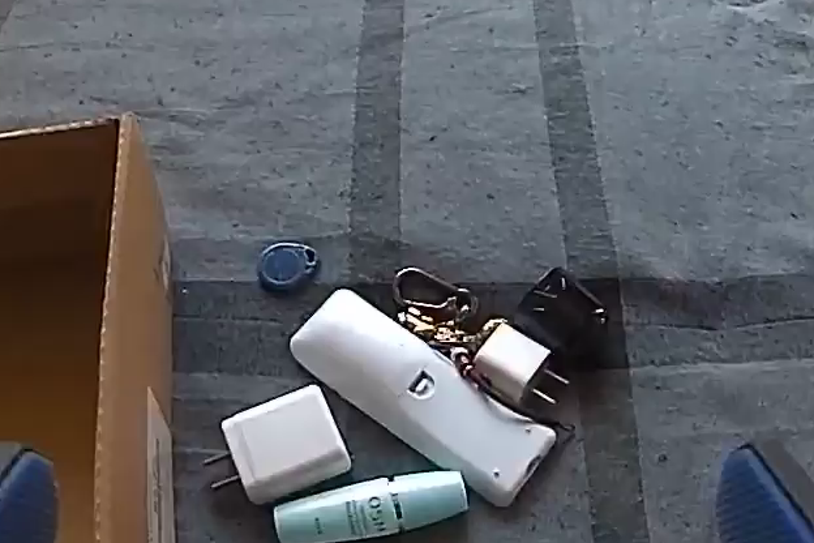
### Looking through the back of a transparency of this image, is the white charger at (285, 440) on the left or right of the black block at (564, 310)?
Right.

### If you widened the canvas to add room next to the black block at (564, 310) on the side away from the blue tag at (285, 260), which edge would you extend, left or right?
Right.

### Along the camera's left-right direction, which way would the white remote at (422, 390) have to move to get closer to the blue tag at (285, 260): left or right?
Left.

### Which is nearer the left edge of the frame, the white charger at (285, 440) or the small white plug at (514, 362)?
The white charger.

